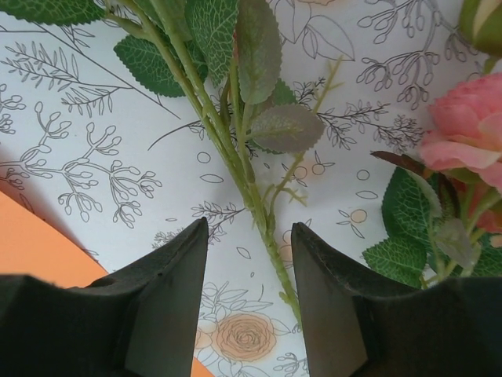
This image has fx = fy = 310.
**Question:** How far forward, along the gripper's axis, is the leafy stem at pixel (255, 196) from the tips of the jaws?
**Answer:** About 0.013 m.

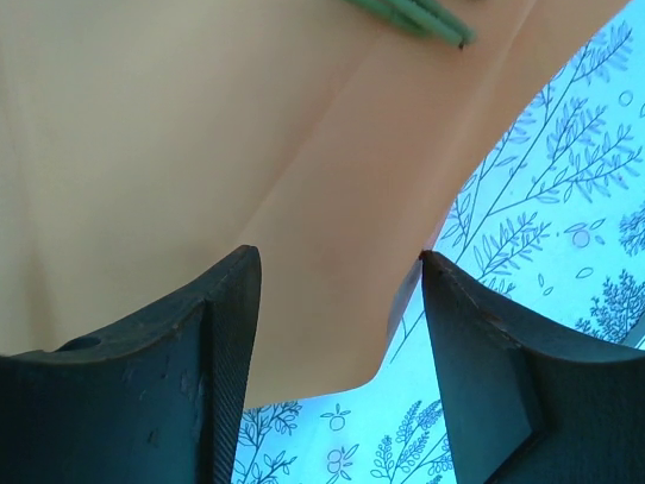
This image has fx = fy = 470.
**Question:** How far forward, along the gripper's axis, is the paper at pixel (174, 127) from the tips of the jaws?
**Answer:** About 0.047 m.

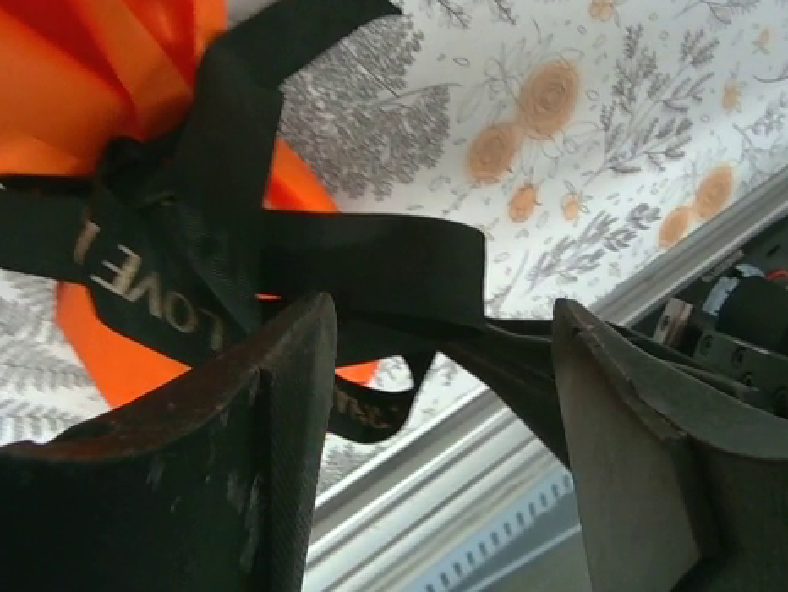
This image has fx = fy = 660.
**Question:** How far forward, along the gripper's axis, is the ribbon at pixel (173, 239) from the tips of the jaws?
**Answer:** About 0.022 m.

